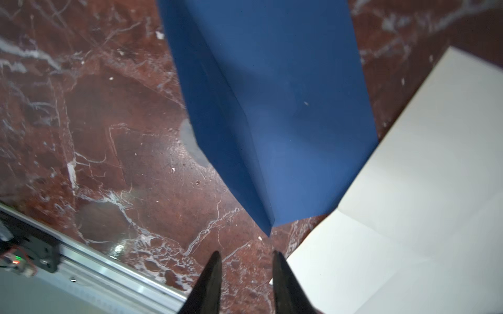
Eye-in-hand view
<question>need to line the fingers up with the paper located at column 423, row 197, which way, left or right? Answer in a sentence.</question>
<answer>Pretty sure it's right.</answer>
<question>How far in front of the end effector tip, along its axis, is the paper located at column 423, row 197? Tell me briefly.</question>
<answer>2.2 inches from the fingertips.</answer>
